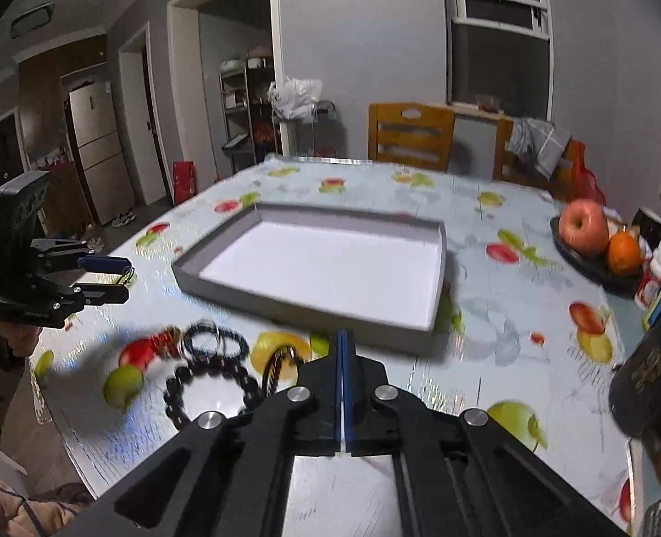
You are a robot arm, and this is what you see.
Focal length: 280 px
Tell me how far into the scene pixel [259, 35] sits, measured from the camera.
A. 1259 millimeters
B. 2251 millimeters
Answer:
B
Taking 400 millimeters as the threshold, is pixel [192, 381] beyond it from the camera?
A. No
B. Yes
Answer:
A
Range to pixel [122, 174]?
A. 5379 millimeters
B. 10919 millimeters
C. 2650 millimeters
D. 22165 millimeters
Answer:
C
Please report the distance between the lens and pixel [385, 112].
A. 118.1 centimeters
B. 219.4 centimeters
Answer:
A
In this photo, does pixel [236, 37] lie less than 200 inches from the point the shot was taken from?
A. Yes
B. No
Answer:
A
